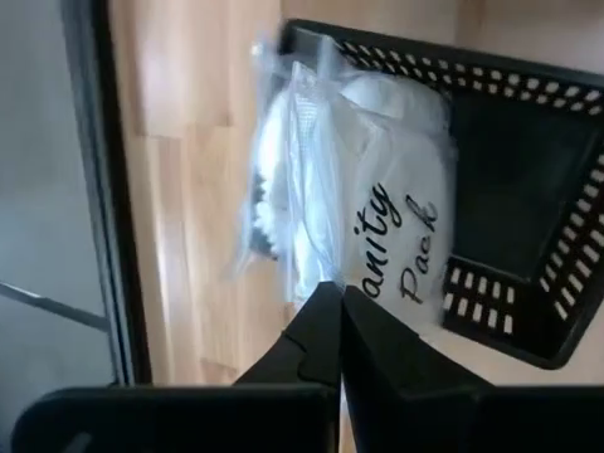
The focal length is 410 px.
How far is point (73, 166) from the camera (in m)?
1.630
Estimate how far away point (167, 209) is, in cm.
30.9
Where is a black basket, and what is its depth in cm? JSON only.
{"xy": [575, 137], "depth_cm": 18.5}
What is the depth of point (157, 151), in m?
0.297
